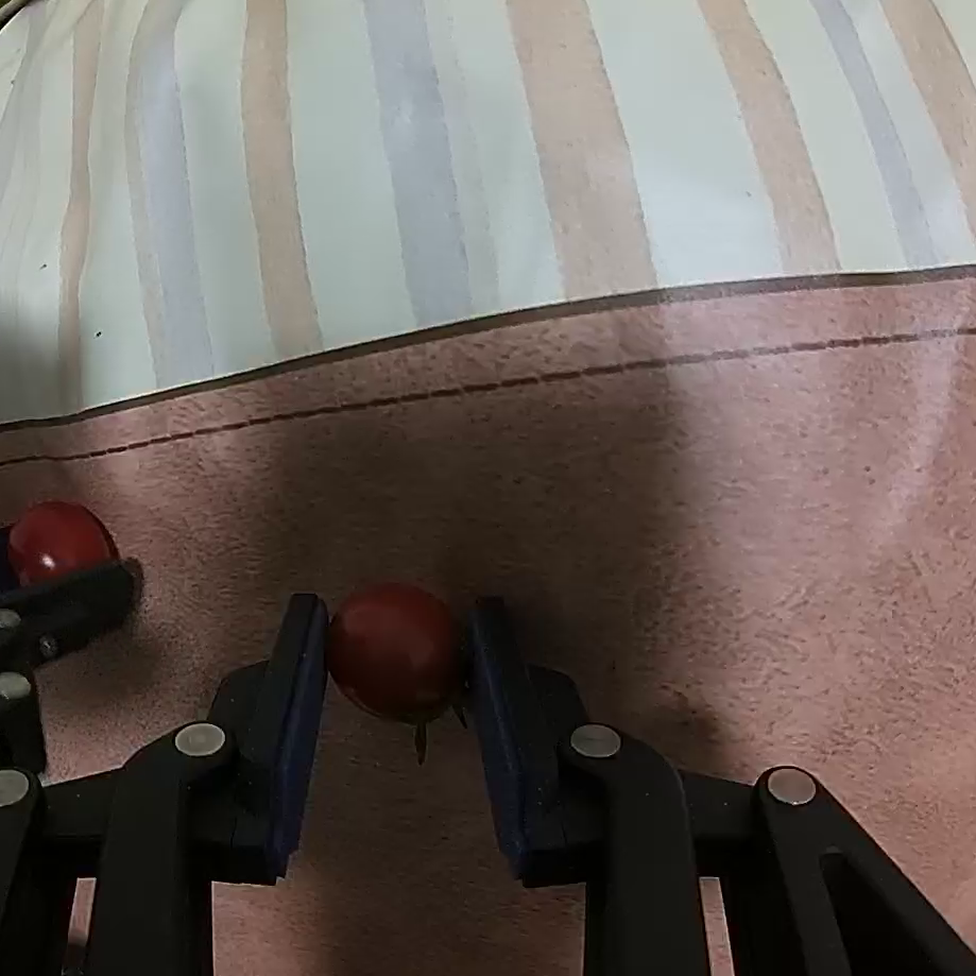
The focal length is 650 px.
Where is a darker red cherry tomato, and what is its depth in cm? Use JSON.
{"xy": [393, 648], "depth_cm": 10.7}
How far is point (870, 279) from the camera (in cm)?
10.3
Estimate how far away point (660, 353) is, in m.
0.12
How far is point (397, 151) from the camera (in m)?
0.13
